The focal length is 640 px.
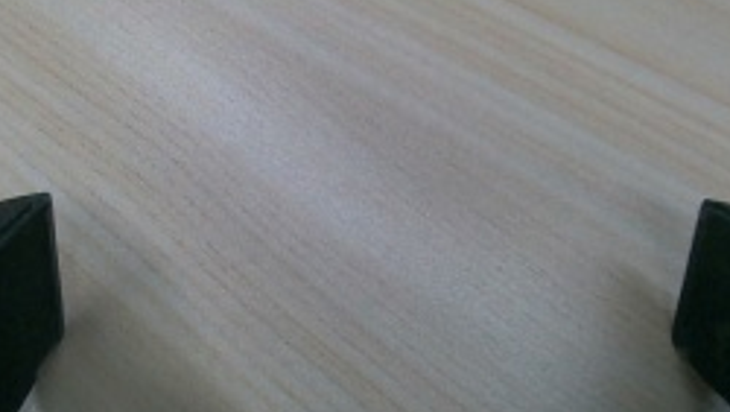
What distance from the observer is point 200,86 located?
0.373 feet

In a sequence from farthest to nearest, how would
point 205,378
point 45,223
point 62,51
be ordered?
point 62,51
point 205,378
point 45,223

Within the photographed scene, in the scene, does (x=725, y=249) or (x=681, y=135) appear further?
(x=681, y=135)

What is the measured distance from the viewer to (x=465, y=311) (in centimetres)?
10.1

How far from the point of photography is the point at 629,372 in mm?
100

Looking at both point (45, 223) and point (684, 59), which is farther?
point (684, 59)

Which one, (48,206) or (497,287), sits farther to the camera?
(497,287)

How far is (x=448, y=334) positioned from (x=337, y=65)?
0.172ft

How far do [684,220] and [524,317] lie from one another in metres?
0.033

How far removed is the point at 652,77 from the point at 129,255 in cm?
10.0

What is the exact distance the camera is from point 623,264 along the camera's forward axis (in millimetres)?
107

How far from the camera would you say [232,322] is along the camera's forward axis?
97 millimetres

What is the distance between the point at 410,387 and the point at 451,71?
57 millimetres

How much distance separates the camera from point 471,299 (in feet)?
0.336

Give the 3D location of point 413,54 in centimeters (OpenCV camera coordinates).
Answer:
(0.9, -2.9, 12.0)

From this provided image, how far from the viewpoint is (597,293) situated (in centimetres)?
10.5

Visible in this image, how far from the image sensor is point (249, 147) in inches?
4.31

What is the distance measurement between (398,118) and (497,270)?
0.032m

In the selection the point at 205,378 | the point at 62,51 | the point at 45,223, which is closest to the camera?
the point at 45,223

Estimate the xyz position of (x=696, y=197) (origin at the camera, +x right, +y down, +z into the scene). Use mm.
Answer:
(56, -2, 113)

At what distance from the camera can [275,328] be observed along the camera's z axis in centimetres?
9.8

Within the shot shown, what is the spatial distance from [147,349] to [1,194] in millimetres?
37

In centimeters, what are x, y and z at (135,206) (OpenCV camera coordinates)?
(-3.9, 0.0, 10.3)
